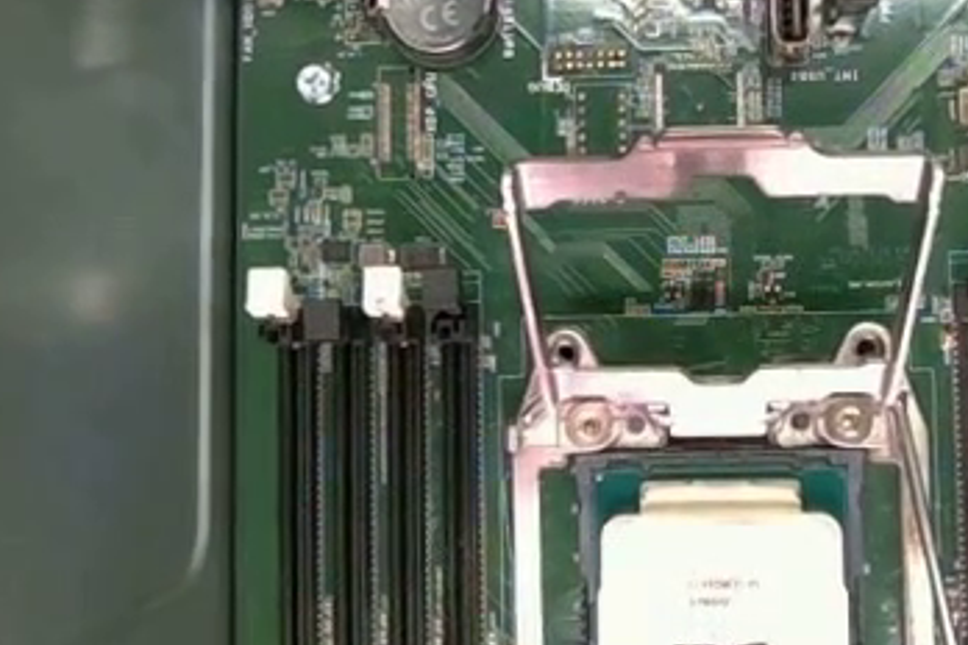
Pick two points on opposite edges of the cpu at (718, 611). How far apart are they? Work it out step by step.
Real span ≈ 4.4 cm
Endpoints: (597, 617), (850, 605)
Span in pixels = √((850 − 597)² + (617 − 605)²) = 253 px
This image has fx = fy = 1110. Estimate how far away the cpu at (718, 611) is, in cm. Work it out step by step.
Distance from the camera = focal length × real span ÷ span in pixels = 1110 × 4.4 ÷ 253 = 19.3 cm
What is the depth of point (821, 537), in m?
0.19
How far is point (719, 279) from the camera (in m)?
0.20
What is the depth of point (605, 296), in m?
0.20
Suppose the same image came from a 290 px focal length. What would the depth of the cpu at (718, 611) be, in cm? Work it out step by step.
Distance from the camera = focal length × real span ÷ span in pixels = 290 × 4.4 ÷ 253 = 5.0 cm
